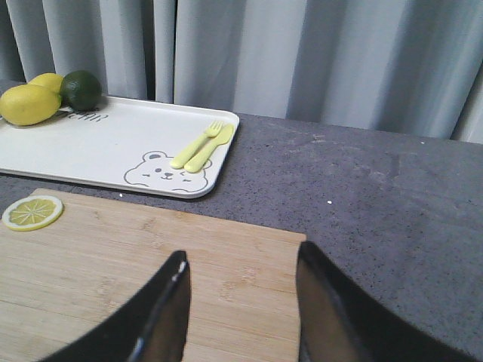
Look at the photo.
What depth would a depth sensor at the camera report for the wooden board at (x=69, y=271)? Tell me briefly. 35cm from the camera.
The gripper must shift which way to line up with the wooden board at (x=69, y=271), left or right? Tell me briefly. For the wooden board at (x=69, y=271), it's left.
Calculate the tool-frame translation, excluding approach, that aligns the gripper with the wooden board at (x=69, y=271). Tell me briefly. It's 16cm left and 14cm down in the gripper's frame.
